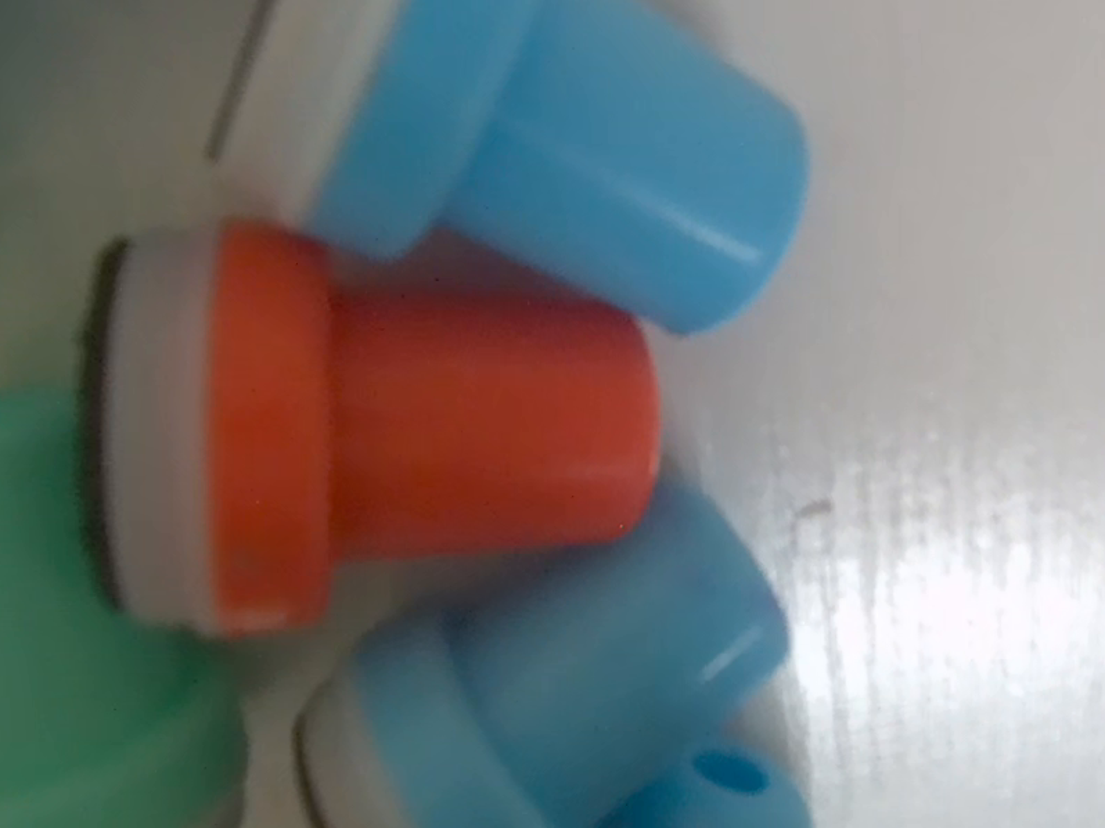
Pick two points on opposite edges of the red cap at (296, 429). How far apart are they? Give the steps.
Physical span ≈ 3.6 cm
Endpoints: (87, 429), (659, 429)
Apparent span = 659 − 87 = 572 px
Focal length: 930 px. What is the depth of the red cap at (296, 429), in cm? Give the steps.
Distance = focal length × physical span / apparent span = 930 × 3.6 / 572 = 5.9 cm
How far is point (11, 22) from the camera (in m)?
0.067
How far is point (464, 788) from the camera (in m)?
0.066
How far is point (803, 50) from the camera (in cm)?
7.4
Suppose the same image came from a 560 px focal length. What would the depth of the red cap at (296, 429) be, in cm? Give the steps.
Distance = focal length × physical span / apparent span = 560 × 3.6 / 572 = 3.5 cm
